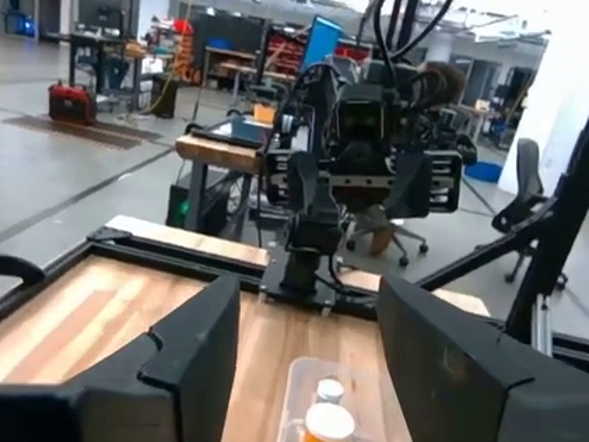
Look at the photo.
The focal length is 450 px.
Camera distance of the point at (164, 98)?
547.7 centimetres
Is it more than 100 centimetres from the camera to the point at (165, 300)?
no
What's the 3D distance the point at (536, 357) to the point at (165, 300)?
67.8 centimetres
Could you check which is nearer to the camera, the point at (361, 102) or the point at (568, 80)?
the point at (361, 102)
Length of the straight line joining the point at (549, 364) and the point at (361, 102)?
40.4 centimetres
